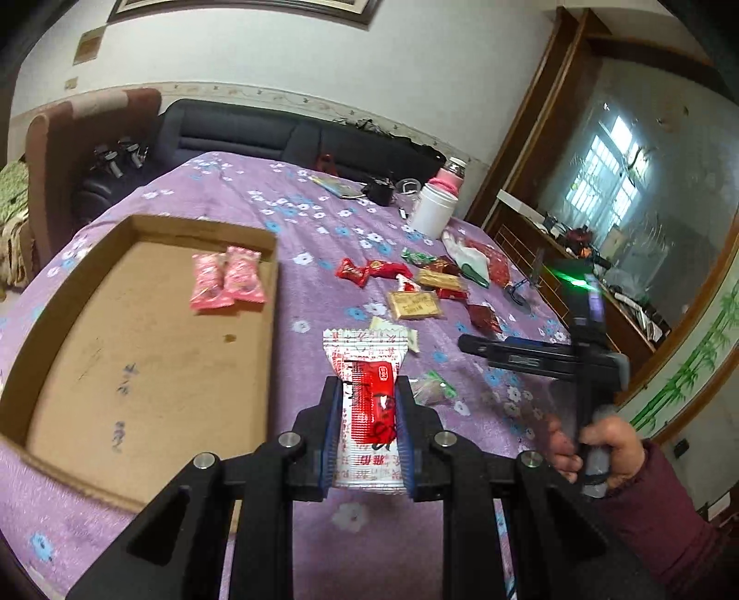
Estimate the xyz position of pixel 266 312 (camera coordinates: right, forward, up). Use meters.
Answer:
(-0.092, 0.249, -0.002)

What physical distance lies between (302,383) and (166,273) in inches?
7.62

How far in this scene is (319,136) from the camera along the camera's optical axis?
1320mm

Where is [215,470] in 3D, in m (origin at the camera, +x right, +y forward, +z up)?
(-0.041, 0.060, -0.044)

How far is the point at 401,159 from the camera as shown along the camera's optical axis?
1.520 meters

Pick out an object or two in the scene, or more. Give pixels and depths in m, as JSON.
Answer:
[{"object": "white-and-red snack packet", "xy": [368, 402], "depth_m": 0.111}, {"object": "counter", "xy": [305, 277], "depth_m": 0.340}, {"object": "cardboard box", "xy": [139, 351], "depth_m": 0.176}]

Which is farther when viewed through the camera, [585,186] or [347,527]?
[585,186]

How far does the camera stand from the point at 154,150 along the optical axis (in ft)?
3.413

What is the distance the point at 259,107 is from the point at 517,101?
5.824 feet

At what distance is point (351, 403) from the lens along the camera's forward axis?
0.112 metres

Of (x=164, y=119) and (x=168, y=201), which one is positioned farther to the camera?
(x=164, y=119)

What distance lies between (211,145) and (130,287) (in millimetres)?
1417

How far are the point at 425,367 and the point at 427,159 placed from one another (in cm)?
163.9

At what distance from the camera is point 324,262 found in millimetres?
379

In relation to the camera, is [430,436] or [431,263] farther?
[431,263]

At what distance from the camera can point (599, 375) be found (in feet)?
0.526

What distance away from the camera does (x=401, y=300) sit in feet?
1.165

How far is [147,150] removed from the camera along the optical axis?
3.313ft
